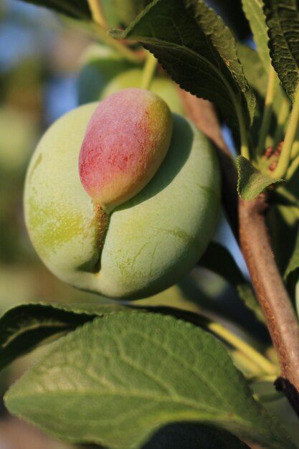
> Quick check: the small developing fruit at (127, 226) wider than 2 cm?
yep
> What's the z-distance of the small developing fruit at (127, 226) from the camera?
Depth: 19.5 cm.
